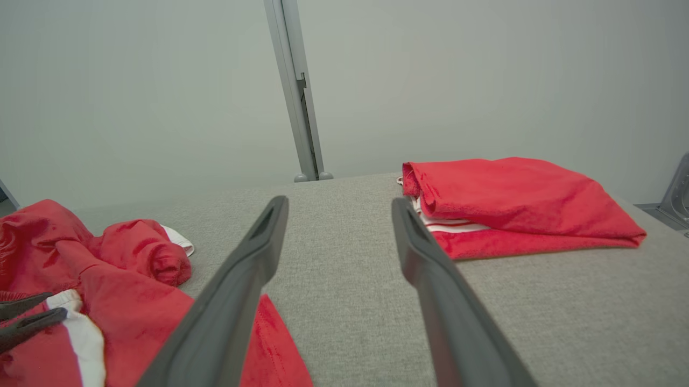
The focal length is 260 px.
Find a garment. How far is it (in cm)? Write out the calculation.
Position in the image: (544, 210)
Edge pixels: (422, 211), (614, 201)
Apparent size = √((614 − 422)² + (211 − 201)²) = 192 px
Physical size ≈ 19.7 cm
Depth = focal length × physical size ÷ apparent size = 260 × 19.7 ÷ 192 = 26.7 cm
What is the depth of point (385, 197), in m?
0.349
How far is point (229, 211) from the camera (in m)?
0.368
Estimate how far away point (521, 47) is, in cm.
56.9
